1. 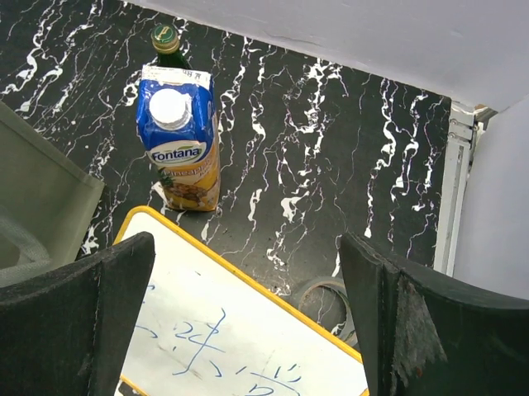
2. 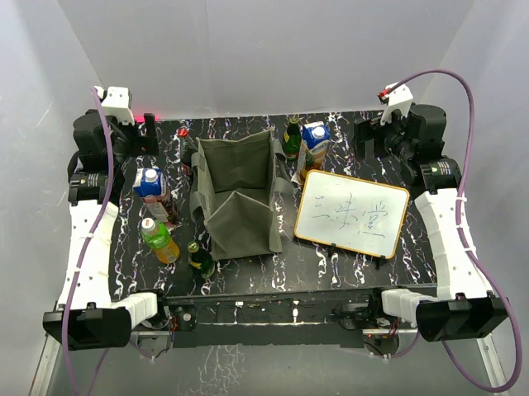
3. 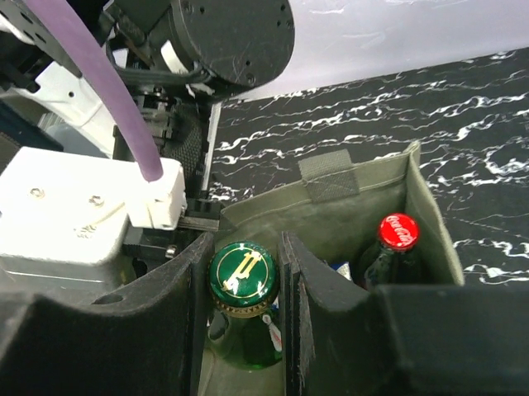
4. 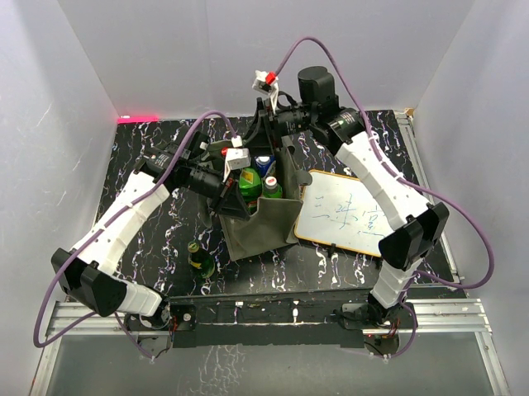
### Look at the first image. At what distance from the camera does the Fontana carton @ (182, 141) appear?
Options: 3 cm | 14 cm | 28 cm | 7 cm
28 cm

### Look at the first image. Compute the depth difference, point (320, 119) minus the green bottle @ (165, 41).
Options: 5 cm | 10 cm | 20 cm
20 cm

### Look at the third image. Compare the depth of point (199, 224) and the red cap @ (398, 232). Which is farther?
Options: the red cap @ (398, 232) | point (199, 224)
the red cap @ (398, 232)

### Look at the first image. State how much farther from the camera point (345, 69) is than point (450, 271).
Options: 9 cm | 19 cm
9 cm

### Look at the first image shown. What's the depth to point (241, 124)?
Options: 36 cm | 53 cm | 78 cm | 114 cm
53 cm

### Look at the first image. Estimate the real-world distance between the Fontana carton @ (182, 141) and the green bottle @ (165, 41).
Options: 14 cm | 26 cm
14 cm

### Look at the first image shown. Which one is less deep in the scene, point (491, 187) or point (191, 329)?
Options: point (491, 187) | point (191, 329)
point (191, 329)

